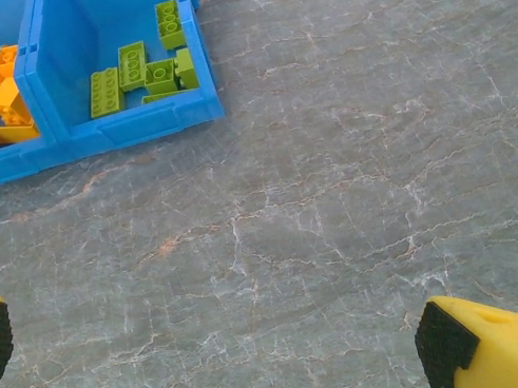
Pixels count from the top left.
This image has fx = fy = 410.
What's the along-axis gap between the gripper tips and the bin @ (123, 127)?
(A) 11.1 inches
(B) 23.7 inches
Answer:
A
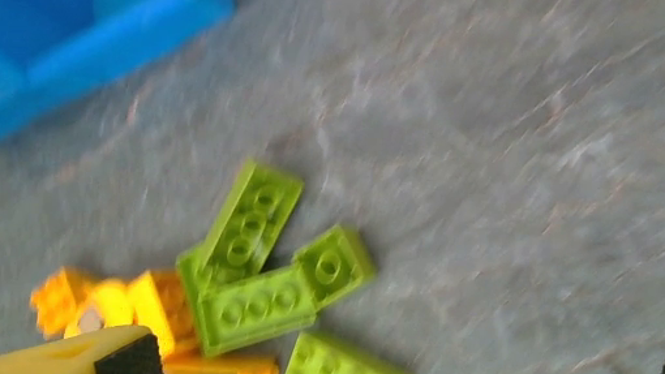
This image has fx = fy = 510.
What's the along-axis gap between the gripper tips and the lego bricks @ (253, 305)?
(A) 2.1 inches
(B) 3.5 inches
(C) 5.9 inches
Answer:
C
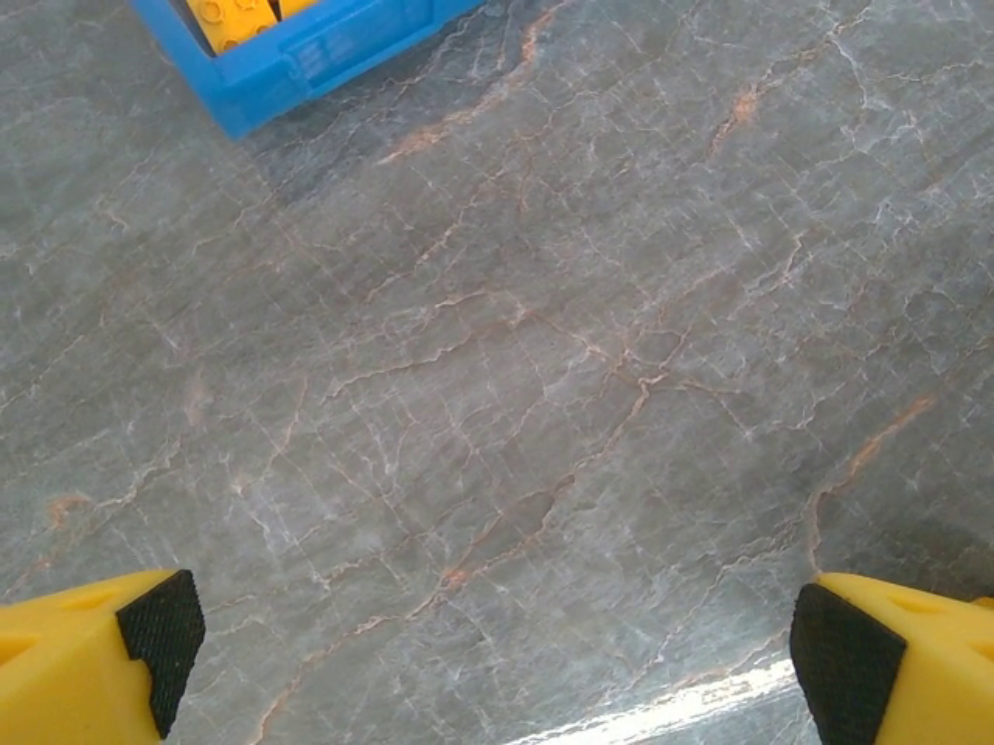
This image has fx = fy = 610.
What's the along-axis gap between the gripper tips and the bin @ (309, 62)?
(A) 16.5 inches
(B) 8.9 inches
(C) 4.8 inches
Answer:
B
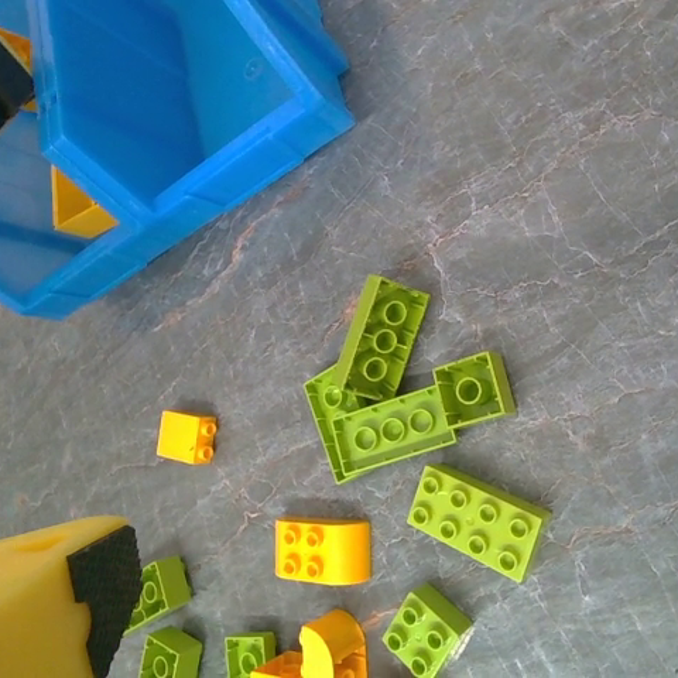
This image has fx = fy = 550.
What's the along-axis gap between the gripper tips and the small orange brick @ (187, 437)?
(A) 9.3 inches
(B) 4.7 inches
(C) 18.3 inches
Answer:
A
